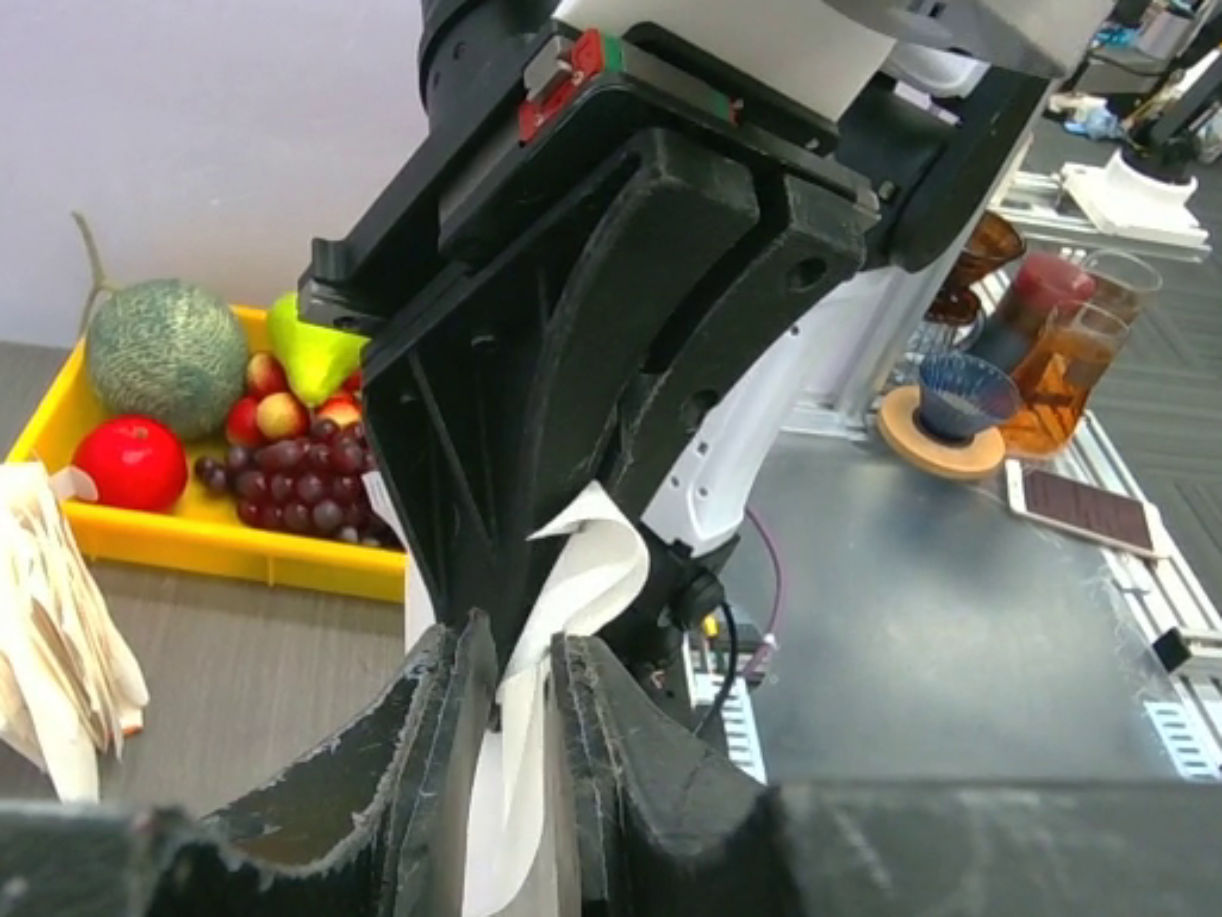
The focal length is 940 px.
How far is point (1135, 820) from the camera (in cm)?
3.4
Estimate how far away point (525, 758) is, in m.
0.197
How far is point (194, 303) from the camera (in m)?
0.678
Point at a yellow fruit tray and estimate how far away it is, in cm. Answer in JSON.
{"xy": [191, 539], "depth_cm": 62.5}
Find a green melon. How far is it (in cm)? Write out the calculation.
Position in the image: (165, 344)
Endpoints: (102, 402), (174, 279)
Apparent size = √((174 - 102)² + (402 - 279)²) = 143 px
Actual size ≈ 10.4 cm
Distance = focal length × actual size / apparent size = 940 × 10.4 / 143 = 68.4 cm
